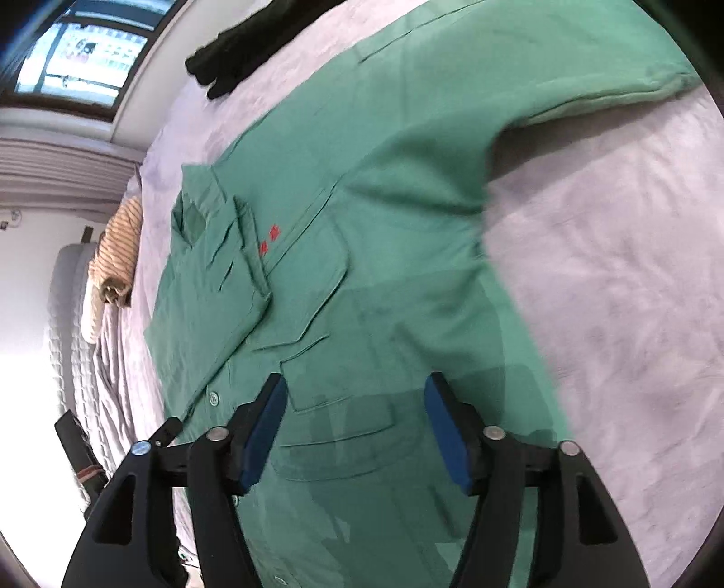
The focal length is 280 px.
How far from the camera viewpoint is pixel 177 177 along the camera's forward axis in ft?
1.405

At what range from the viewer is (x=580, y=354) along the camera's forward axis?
8.3 cm

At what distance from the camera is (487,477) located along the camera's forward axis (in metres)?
0.057

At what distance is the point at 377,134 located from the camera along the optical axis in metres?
0.149

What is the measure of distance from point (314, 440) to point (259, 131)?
29.6 centimetres

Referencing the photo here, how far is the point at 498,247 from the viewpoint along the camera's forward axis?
0.110 meters

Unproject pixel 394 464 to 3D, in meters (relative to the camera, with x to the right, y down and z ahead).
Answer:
(0.021, 0.083, 0.132)

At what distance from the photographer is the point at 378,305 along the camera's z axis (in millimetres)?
149

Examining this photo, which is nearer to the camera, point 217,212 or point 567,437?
point 567,437

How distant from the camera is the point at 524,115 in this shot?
0.287 ft

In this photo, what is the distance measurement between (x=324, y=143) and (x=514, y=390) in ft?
0.659

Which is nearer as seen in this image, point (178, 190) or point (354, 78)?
point (354, 78)

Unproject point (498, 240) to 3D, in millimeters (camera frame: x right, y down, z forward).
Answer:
(63, -30, 110)

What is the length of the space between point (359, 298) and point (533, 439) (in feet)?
0.380

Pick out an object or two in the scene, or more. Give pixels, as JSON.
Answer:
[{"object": "window", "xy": [82, 50]}, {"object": "white padded headboard", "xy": [64, 317]}]

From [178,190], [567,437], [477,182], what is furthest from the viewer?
[178,190]

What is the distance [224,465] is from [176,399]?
36.8cm

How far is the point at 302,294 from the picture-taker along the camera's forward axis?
0.188 m
